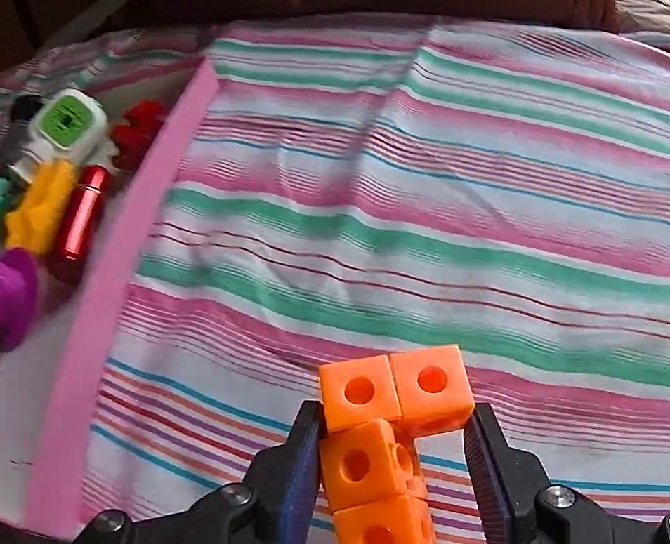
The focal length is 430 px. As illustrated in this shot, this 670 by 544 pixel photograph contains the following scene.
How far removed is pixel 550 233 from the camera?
0.645 ft

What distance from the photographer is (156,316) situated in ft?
0.61

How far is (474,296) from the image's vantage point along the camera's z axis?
17.9 centimetres

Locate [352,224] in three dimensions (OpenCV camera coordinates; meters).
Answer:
(0.008, -0.023, 0.205)

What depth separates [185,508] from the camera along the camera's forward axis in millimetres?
133

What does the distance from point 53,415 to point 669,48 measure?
59.1 centimetres

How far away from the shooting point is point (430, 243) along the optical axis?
19.9 centimetres

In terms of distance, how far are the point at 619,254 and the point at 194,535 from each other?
0.22 m

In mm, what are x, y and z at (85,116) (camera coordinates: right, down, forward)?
(-178, -109, 253)

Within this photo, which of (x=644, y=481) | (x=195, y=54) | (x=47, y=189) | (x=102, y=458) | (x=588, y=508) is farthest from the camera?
(x=195, y=54)

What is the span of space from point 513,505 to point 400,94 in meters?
0.26

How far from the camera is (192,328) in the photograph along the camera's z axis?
17.4 cm

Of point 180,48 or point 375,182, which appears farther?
point 180,48

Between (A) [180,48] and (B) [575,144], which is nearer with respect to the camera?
(B) [575,144]

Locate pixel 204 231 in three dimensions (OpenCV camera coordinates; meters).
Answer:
(-0.068, -0.021, 0.216)

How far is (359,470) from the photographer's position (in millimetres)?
100

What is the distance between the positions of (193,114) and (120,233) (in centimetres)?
11.1

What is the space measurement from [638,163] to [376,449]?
0.25 meters

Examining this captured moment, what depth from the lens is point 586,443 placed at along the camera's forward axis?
0.439 ft

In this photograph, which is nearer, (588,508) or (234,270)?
(588,508)

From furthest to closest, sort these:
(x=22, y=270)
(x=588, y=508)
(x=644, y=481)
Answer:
1. (x=22, y=270)
2. (x=644, y=481)
3. (x=588, y=508)

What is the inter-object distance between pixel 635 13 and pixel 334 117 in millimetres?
427

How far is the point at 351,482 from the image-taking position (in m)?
0.10
